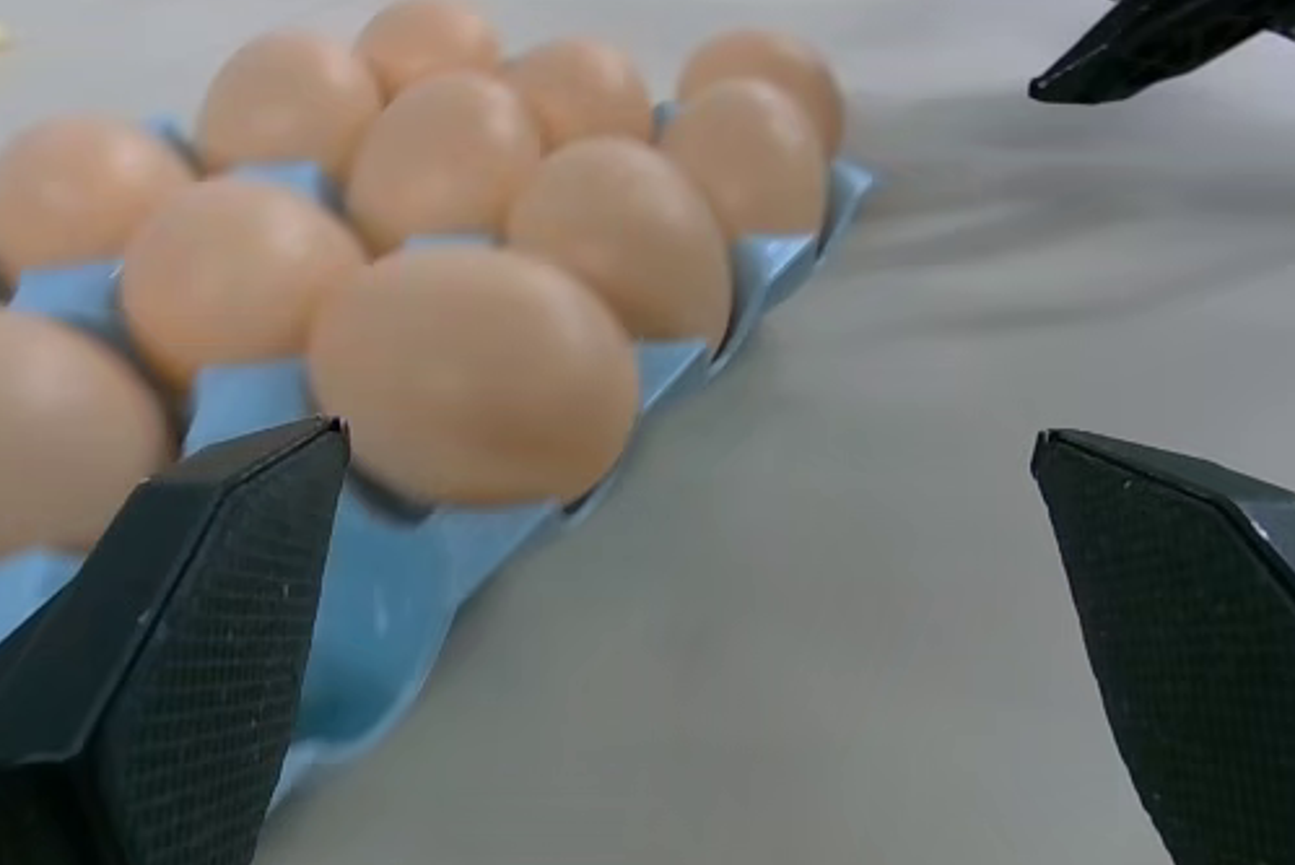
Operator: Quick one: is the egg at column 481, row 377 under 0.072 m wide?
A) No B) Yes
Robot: B
